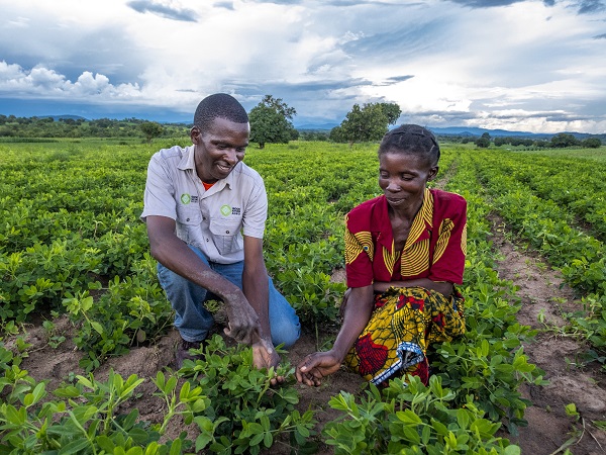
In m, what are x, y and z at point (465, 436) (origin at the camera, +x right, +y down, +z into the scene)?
(0.57, 0.73, 1.49)

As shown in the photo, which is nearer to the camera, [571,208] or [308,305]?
[308,305]

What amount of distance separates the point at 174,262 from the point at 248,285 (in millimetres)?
500

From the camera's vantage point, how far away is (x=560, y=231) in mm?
5805

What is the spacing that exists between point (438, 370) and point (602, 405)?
3.27 ft

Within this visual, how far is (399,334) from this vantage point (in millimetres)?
2291

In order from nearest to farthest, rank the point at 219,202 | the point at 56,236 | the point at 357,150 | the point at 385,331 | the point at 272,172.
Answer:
the point at 385,331 < the point at 219,202 < the point at 56,236 < the point at 272,172 < the point at 357,150

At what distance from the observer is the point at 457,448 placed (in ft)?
4.77

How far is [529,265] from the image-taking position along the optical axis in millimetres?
5266

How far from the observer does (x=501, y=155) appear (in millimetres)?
32469

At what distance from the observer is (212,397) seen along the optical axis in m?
2.07

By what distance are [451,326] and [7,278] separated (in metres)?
3.46

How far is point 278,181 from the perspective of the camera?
1103cm

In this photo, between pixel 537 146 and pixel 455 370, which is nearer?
pixel 455 370

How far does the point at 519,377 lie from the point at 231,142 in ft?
7.24

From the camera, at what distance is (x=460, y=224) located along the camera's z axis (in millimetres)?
2518

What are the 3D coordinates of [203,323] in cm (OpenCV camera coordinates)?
(-68, 66, 293)

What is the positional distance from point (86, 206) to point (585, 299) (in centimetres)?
702

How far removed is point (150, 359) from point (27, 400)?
1404 millimetres

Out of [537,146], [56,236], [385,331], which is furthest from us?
[537,146]

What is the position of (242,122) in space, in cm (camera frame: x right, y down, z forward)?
(-36, -62, 252)

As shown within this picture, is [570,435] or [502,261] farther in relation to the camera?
[502,261]

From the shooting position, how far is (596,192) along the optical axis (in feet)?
34.2
